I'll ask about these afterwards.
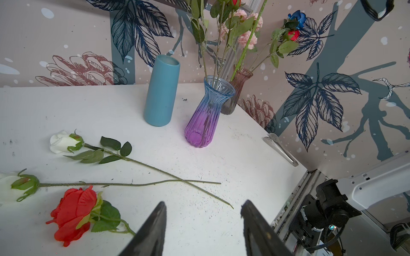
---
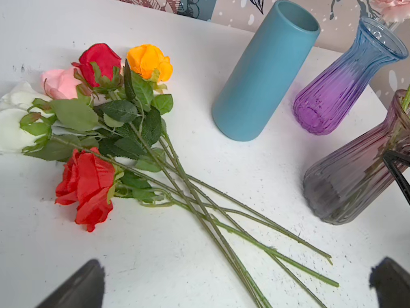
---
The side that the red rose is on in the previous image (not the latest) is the left.
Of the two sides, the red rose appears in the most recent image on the left.
